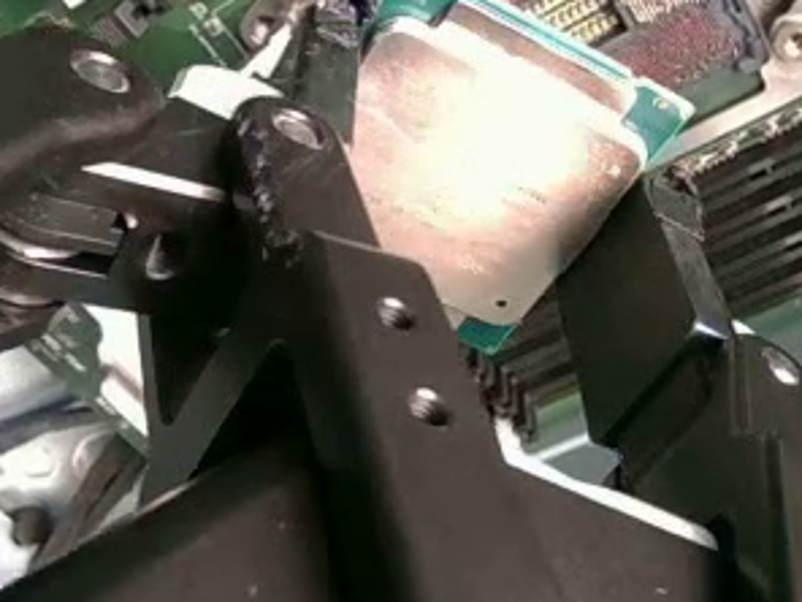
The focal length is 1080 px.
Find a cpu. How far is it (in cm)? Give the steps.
Location: (513, 139)
Edges: (363, 28), (593, 234)
Apparent size = sqrt((593 - 363)**2 + (234 - 28)**2) = 309 px
True size ~ 4.4 cm
Distance = focal length * true size / apparent size = 1080 * 4.4 / 309 = 15.4 cm
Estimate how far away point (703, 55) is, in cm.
19.8
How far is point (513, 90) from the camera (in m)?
0.141
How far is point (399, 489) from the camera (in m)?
0.071
